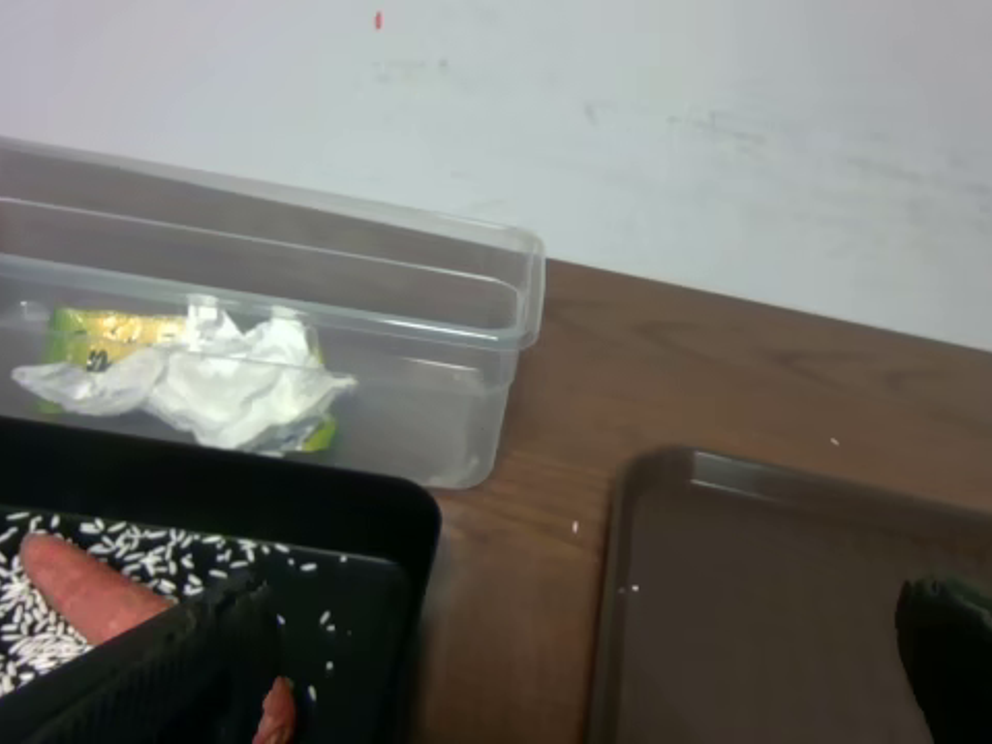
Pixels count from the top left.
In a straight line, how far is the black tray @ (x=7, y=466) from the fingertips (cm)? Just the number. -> 29.6
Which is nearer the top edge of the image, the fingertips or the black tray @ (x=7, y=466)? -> the black tray @ (x=7, y=466)
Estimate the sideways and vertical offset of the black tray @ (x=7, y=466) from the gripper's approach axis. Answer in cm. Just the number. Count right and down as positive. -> [-23.8, 8.2]
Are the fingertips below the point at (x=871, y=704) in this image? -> no
